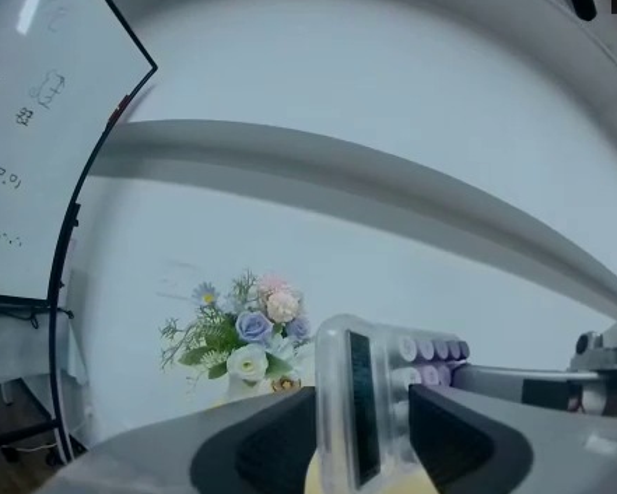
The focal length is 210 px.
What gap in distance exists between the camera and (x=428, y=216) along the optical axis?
1.989ft

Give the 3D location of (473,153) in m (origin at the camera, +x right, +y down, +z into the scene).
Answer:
(0.469, -0.301, 0.489)

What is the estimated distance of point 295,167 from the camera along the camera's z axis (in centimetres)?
68.0

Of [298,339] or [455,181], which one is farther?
[455,181]

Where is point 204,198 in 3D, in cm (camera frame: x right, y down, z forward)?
(-34.0, -16.3, 68.8)

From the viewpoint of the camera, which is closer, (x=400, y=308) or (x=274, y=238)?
(x=400, y=308)

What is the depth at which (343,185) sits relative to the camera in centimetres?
65.3

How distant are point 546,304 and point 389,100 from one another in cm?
95.6

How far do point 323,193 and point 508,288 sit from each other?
721 millimetres

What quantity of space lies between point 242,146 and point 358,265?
528 millimetres

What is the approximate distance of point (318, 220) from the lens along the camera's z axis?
0.632 meters

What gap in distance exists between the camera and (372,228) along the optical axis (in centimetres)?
61.1

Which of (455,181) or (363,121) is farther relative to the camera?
(363,121)

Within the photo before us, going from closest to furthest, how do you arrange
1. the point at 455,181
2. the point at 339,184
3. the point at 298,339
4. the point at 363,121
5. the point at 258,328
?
the point at 258,328 < the point at 298,339 < the point at 455,181 < the point at 363,121 < the point at 339,184

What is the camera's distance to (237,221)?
65.5 cm

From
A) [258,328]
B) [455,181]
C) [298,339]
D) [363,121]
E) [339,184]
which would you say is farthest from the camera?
[339,184]

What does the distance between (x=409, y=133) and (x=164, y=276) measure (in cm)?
84.1

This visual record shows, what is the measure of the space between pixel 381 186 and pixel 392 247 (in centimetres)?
20.0

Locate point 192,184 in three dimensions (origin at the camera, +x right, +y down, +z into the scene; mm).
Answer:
(-401, -219, 709)

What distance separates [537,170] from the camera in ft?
1.527

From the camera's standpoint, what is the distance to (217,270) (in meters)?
0.624

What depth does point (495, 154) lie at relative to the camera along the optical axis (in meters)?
0.486

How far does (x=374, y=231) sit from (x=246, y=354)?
20.06 inches
